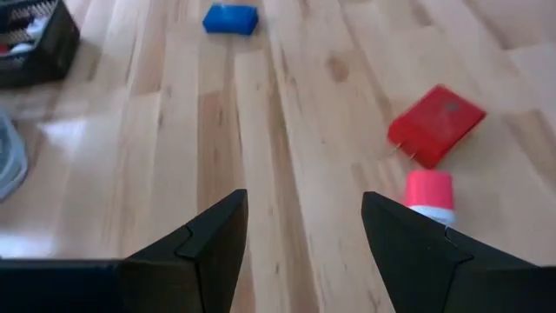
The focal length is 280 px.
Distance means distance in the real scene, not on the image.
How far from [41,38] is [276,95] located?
27.9cm

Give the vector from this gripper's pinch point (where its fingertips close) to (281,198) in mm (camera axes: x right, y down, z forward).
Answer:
(-9, 14, 125)

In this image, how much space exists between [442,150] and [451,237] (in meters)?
0.159

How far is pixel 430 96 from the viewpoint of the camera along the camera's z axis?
0.228 meters

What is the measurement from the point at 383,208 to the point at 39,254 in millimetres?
296

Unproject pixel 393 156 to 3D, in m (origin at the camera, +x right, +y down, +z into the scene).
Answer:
(0.096, -0.002, 0.237)

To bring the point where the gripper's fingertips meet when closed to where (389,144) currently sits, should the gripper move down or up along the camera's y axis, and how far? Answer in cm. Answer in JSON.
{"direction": "up", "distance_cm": 3.1}

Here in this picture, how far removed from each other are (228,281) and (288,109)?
0.695 feet

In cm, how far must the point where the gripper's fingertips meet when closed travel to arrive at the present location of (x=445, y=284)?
5.5

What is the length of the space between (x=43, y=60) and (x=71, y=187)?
0.551 ft

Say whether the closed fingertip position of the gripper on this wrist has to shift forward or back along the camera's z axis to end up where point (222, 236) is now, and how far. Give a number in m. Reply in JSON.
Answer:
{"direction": "back", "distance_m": 0.033}

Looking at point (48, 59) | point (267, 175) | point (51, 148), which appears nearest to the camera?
point (267, 175)

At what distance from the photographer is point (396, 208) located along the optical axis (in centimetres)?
8.8

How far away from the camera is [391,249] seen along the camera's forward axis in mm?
84

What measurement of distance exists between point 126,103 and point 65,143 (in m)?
0.076

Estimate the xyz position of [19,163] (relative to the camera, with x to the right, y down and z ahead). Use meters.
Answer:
(-0.269, 0.005, 0.288)

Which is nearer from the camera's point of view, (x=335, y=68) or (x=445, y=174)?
(x=445, y=174)

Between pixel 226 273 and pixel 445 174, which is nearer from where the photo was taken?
pixel 226 273

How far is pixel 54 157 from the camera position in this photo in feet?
0.966

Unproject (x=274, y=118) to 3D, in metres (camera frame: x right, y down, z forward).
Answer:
(-0.005, -0.039, 0.275)

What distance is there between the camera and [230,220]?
83 mm

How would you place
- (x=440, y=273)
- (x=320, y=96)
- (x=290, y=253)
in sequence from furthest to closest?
(x=320, y=96) → (x=290, y=253) → (x=440, y=273)

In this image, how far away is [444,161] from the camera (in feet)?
0.748

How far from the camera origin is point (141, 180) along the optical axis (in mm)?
264

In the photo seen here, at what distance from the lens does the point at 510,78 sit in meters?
0.255

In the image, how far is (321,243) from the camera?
212 millimetres

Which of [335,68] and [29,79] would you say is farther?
[29,79]
